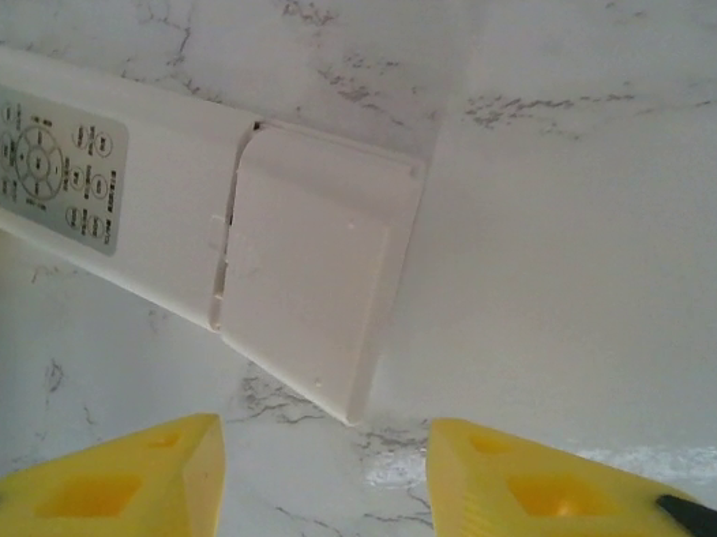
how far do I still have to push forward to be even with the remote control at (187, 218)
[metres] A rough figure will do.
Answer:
That'd be 0.05 metres.
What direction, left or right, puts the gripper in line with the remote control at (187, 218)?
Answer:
The remote control at (187, 218)? left.
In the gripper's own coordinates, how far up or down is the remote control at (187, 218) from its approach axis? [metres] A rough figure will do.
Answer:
Move 0.02 metres up.
